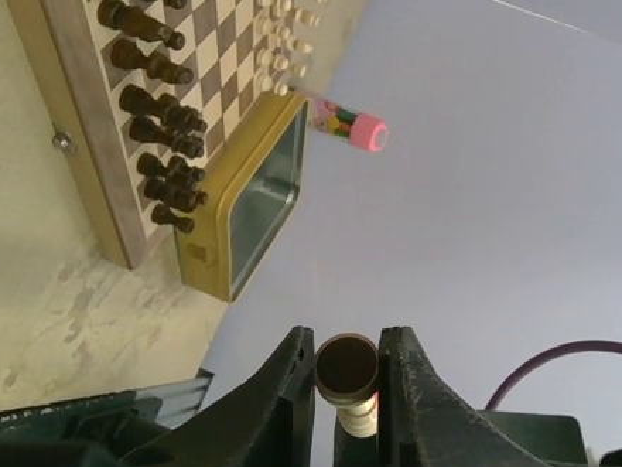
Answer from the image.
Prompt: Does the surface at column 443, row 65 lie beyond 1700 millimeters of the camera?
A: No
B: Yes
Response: A

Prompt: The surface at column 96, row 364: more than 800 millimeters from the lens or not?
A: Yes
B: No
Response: B

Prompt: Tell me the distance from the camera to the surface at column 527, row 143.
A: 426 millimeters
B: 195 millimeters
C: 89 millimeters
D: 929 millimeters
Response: D

